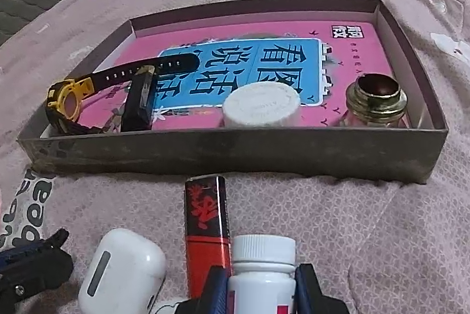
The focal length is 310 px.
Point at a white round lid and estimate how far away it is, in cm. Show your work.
Position in the image: (262, 103)
Edges: (223, 105), (301, 102)
Size in the image = sqrt((301 - 223)^2 + (105 - 102)^2) = 78 px
True size: about 4.8 cm
Depth = focal length * true size / size in the image = 310 * 4.8 / 78 = 19.1 cm
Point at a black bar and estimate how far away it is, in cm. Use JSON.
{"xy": [140, 98], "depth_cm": 20.6}
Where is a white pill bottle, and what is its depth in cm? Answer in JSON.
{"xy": [262, 296], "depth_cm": 10.2}
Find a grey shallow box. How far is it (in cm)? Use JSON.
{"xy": [235, 149], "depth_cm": 16.6}
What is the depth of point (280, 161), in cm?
16.9
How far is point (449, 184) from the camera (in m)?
0.161
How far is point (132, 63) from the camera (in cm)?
24.7
